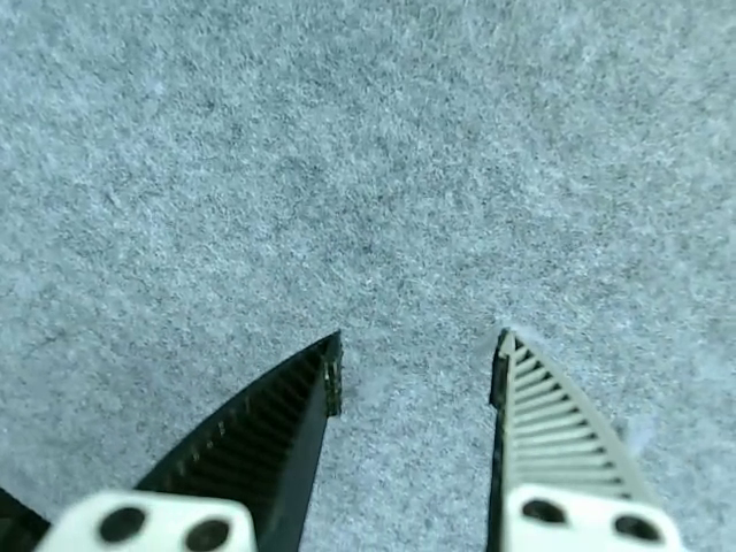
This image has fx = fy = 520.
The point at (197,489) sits 8.1 centimetres from the camera.
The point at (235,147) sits 15.0 centimetres from the camera.
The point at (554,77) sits 14.0 centimetres from the camera.
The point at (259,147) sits 15.0 centimetres from the camera.
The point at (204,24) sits 14.0 centimetres from the camera.
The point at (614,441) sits 9.0 centimetres from the camera.
